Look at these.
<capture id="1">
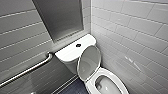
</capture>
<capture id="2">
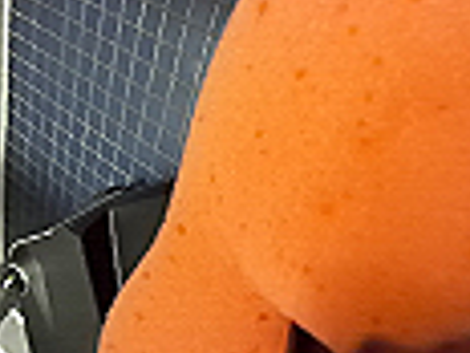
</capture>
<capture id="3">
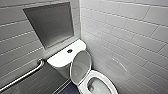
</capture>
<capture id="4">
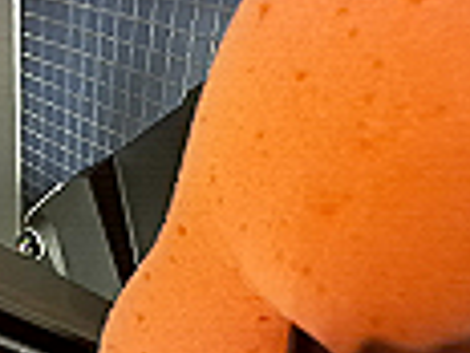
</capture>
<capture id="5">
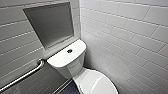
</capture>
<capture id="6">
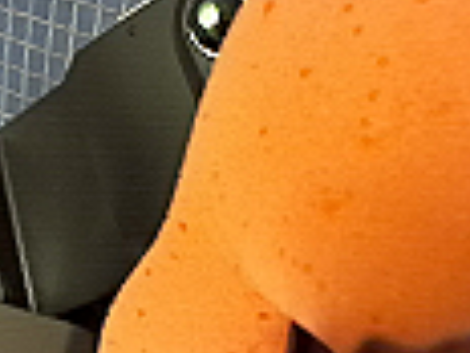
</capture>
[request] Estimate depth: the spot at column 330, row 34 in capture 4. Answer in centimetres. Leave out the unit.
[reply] 6.3
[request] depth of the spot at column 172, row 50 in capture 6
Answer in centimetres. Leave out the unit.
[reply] 28.2
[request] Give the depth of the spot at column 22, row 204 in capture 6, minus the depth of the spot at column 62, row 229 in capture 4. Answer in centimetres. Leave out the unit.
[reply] -11.0
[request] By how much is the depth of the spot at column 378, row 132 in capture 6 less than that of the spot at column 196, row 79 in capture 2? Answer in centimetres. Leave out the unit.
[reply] 59.0
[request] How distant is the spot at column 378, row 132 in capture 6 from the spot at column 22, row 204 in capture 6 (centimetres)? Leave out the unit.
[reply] 48.1
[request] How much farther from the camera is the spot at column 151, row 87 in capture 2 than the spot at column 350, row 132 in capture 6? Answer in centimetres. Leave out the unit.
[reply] 65.0
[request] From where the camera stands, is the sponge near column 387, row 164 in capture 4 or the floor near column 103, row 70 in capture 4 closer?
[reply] sponge
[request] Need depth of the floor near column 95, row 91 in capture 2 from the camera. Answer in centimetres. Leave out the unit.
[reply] 80.8
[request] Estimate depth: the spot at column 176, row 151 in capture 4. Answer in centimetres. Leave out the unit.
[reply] 45.2
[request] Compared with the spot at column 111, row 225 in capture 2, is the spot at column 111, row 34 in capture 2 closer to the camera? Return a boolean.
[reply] false
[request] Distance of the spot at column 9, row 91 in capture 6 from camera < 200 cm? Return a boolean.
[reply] true
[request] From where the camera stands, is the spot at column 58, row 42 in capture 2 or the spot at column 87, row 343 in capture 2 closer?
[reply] spot at column 87, row 343 in capture 2
